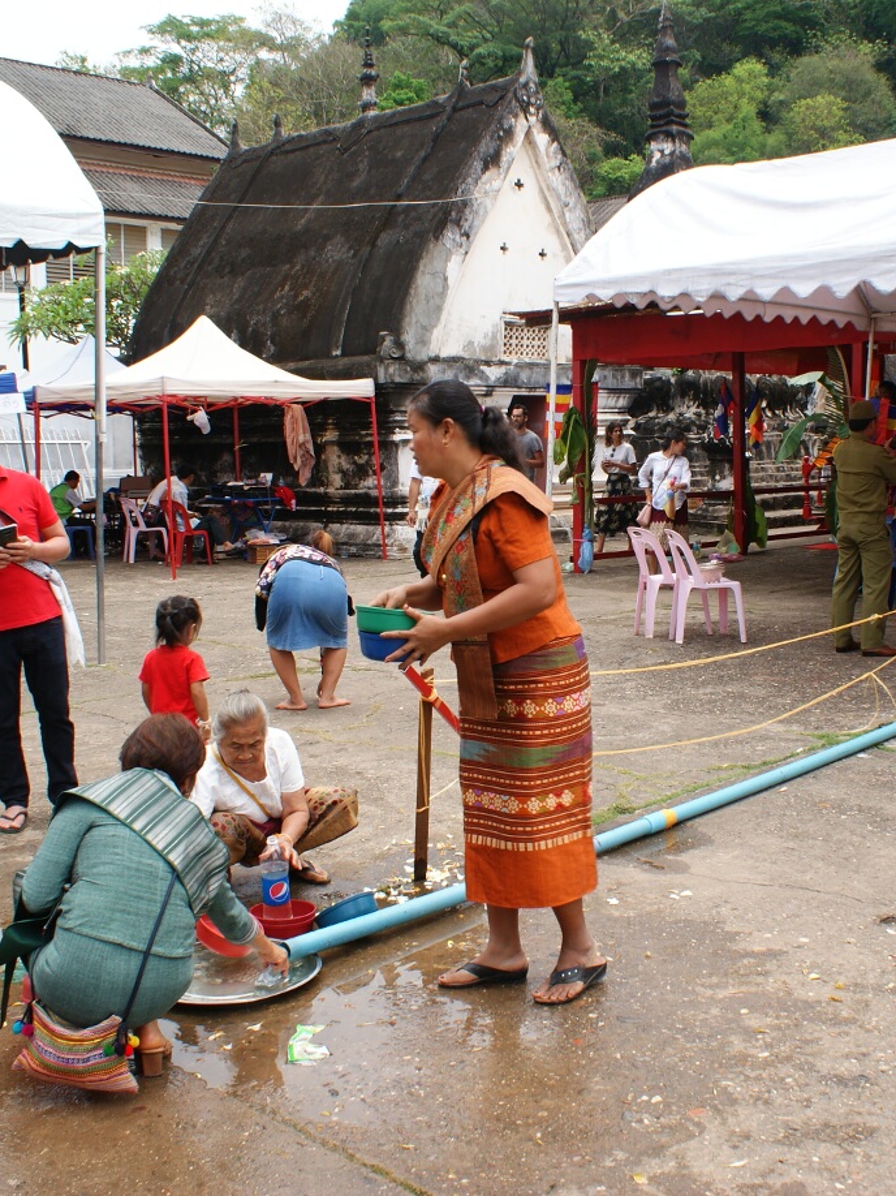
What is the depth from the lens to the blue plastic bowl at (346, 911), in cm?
381.1
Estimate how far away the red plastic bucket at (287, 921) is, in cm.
385.2
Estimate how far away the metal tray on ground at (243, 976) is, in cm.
353.9
